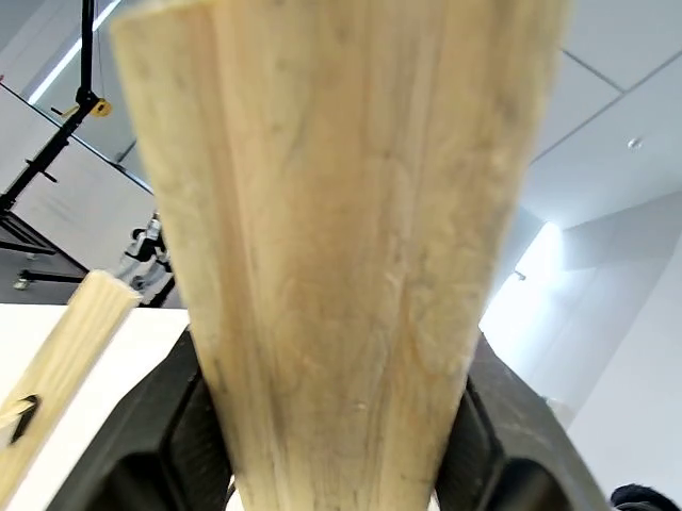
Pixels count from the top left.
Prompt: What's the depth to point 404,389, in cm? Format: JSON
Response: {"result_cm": 5.9}

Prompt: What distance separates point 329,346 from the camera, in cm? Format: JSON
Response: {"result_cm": 5.6}

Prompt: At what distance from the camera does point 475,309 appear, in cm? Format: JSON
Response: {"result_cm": 5.4}

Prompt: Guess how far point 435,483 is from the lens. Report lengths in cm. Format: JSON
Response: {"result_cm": 6.8}

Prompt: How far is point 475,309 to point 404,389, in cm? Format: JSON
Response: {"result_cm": 1.9}

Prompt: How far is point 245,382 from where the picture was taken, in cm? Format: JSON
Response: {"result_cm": 6.1}

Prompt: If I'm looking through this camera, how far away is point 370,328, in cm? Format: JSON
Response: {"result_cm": 5.5}

